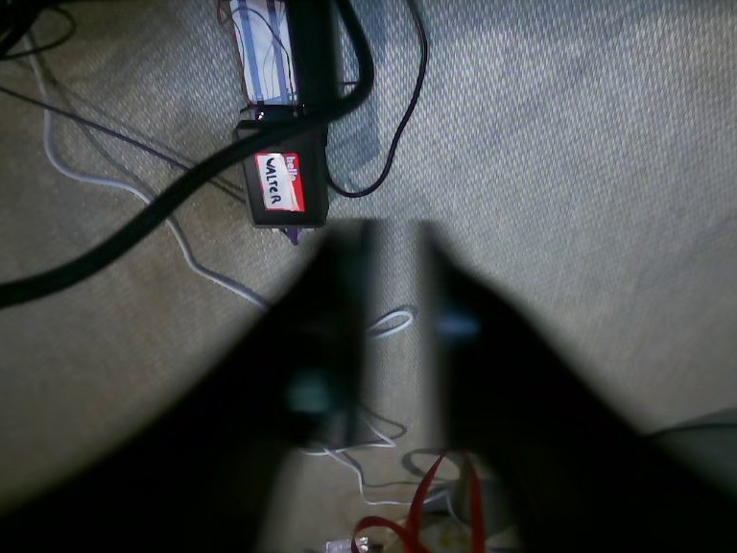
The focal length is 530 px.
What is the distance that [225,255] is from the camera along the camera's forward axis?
79.9 centimetres

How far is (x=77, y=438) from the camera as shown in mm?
1054

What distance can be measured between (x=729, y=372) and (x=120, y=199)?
1.06 metres

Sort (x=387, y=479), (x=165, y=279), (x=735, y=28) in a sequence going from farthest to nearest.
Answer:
(x=387, y=479) → (x=165, y=279) → (x=735, y=28)

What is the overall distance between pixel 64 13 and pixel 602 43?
60.7 cm

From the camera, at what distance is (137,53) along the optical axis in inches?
25.04

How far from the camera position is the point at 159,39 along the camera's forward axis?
62.7cm

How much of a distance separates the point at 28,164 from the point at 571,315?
2.698ft

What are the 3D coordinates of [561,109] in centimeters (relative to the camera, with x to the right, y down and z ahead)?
(24.0, -20.6, 65.3)

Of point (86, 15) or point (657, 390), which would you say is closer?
point (86, 15)

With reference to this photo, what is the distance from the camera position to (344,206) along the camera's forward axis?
29.05 inches

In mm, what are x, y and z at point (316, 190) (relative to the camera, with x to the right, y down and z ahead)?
(-62, -102, 642)

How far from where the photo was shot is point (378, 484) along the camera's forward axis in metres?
1.16

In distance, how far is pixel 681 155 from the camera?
2.245 feet

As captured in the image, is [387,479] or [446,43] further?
[387,479]

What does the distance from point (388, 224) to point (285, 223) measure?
162 millimetres

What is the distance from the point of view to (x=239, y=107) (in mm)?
667

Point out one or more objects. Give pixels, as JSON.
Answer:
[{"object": "red strap", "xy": [477, 527]}]
